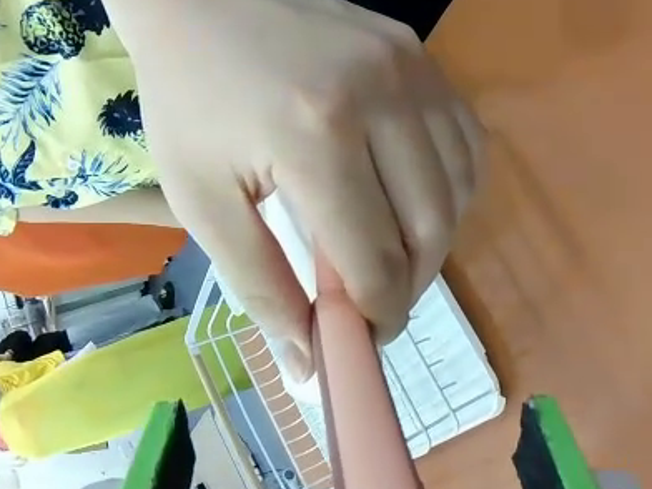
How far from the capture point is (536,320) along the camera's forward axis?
0.501 metres

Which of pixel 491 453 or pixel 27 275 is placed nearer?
pixel 491 453

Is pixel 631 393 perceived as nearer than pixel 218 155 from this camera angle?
No

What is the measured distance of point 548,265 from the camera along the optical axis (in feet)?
1.559

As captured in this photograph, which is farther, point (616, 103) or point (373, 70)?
point (616, 103)

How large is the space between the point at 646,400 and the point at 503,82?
28.1 centimetres

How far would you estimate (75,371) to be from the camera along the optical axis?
7.601 feet

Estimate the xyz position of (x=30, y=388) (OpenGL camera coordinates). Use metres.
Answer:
(-1.229, -0.585, -2.258)

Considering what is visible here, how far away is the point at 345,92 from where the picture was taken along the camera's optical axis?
198 mm

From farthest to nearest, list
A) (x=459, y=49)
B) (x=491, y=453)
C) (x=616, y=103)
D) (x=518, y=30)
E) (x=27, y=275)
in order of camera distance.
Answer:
(x=27, y=275) > (x=491, y=453) > (x=459, y=49) > (x=518, y=30) > (x=616, y=103)

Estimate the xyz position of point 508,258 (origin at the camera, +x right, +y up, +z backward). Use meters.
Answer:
(0.159, -0.012, -0.514)

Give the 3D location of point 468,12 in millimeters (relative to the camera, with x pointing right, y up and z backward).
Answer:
(119, 199, -481)

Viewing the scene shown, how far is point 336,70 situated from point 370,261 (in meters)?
0.066

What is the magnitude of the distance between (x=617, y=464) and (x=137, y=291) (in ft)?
15.987

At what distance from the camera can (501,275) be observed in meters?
0.524

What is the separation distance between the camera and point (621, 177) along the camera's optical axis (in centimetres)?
39.7

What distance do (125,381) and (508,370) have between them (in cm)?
210.7

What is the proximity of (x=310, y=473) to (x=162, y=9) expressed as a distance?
905mm

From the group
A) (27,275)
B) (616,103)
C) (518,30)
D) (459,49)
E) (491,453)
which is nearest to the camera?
(616,103)

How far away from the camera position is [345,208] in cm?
20.1

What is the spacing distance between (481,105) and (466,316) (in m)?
0.207

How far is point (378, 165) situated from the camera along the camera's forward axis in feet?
0.682

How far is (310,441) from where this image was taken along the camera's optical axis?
0.954 meters
